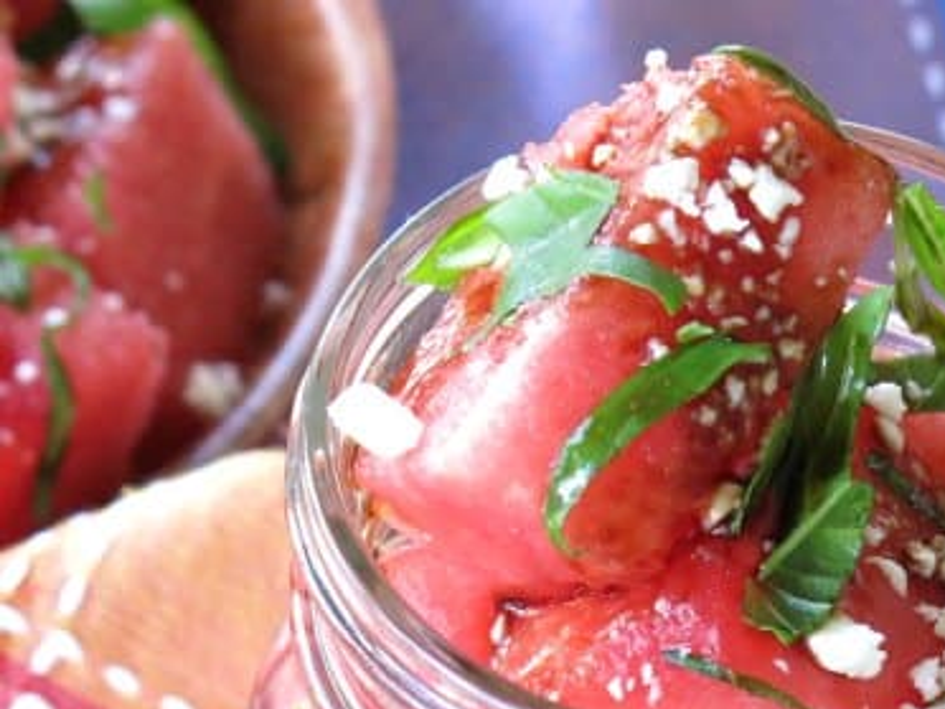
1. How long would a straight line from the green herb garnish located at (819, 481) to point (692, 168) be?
30 millimeters.
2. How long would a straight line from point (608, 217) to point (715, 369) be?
18 millimeters.
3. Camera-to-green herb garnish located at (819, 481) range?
314 millimeters.
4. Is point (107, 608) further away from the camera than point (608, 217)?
Yep.
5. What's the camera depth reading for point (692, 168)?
311 millimeters.
